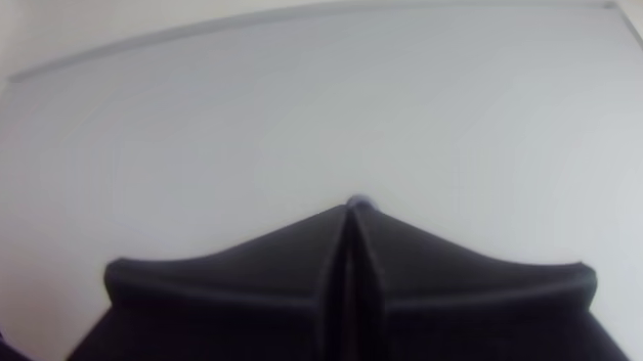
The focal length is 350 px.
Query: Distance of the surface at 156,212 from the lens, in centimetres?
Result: Around 54.6cm.
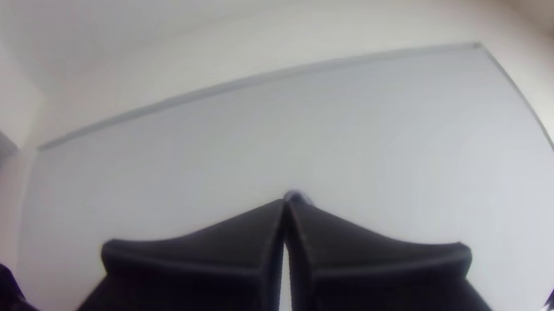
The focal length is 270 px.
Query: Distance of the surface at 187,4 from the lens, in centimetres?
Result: Around 85.7cm.
